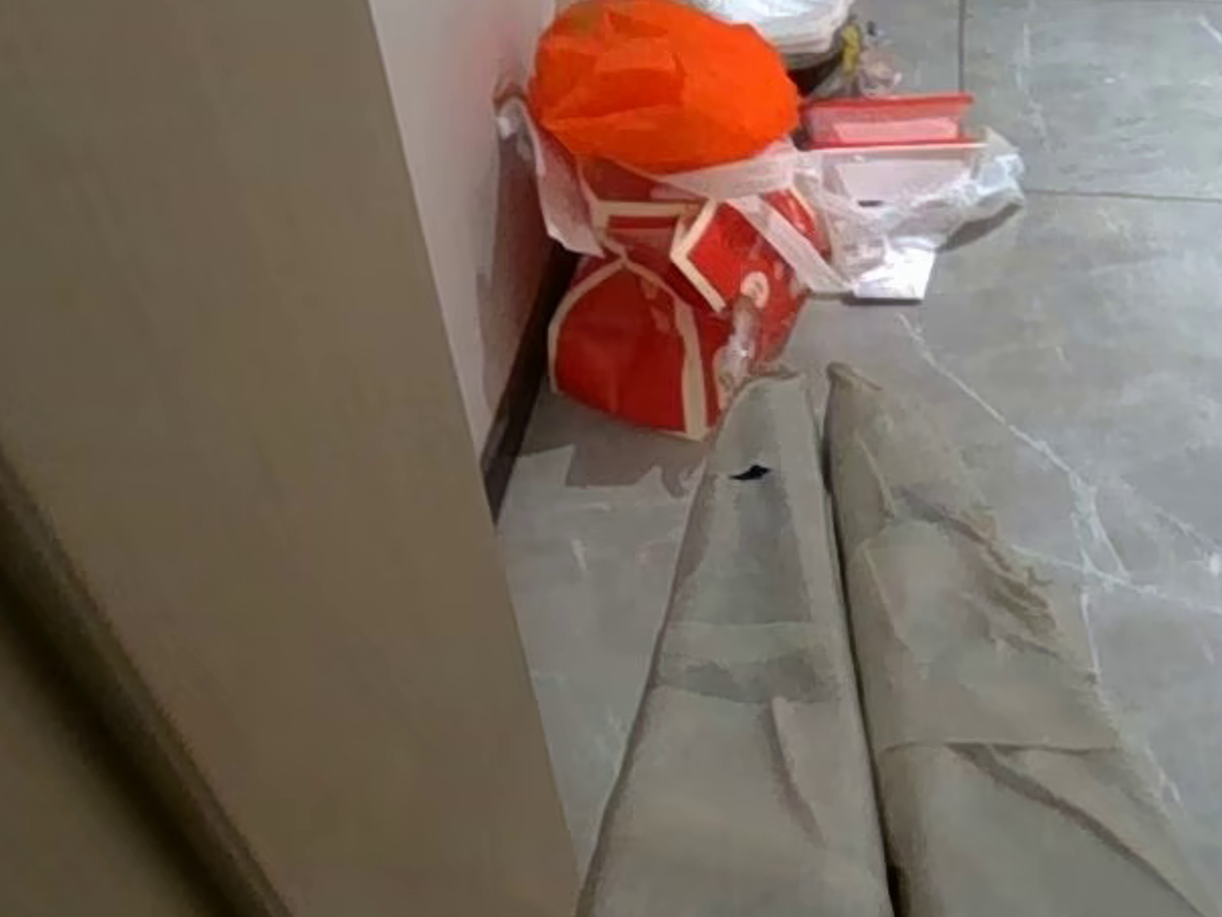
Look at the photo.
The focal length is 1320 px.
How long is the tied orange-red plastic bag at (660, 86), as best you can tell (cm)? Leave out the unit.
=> 19.4
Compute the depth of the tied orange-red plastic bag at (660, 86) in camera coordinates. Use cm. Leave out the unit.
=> 89.4
